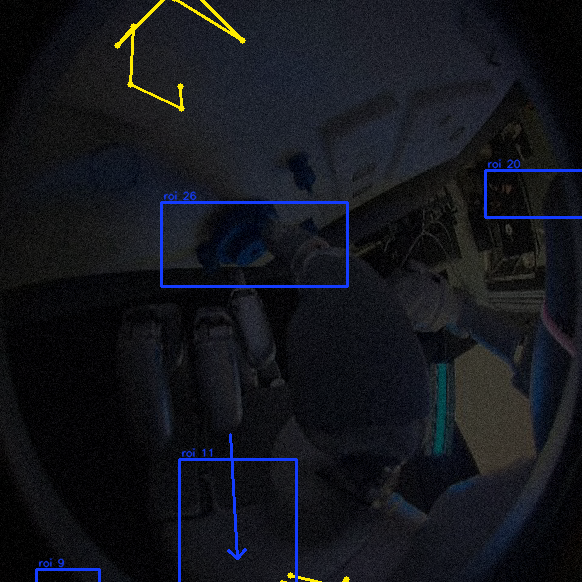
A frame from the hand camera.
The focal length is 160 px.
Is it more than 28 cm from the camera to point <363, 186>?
no
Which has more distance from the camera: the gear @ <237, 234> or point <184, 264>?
point <184, 264>
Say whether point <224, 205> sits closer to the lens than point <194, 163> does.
no
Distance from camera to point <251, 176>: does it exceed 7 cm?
yes
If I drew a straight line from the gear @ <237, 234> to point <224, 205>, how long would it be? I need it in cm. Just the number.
2.1
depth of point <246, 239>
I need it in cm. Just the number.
12.3
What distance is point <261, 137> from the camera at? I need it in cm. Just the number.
6.8
